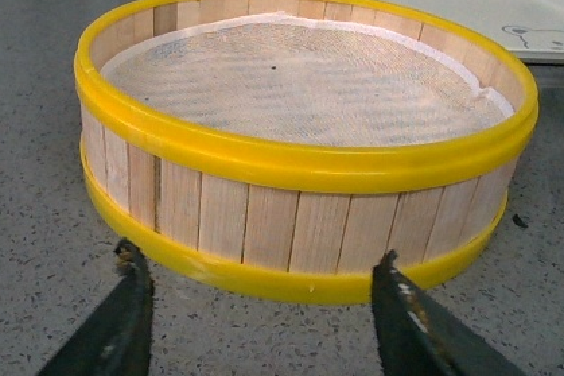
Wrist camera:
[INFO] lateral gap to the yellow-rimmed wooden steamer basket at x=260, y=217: right 1.0 centimeters
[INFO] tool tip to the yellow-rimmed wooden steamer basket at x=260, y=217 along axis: 7.7 centimeters
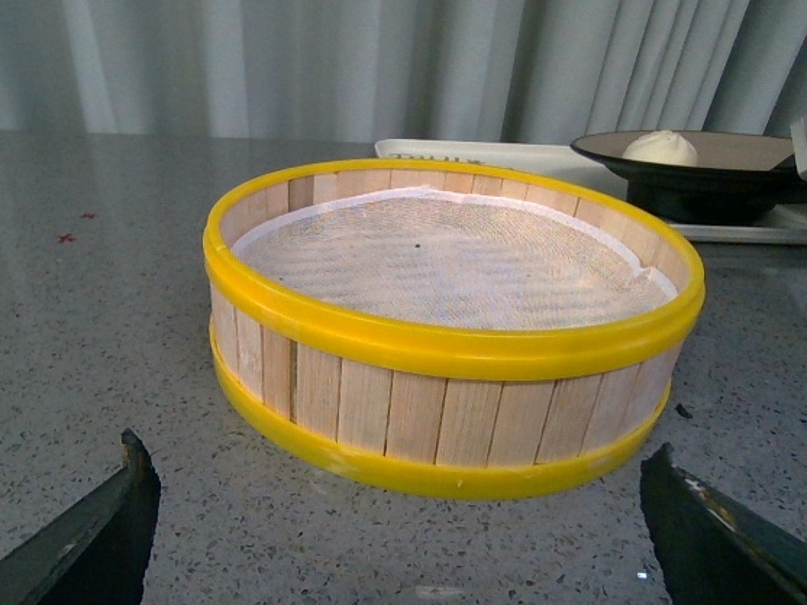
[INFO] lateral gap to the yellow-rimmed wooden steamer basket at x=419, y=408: right 1.6 centimeters
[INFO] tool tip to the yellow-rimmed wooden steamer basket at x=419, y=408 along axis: 7.6 centimeters
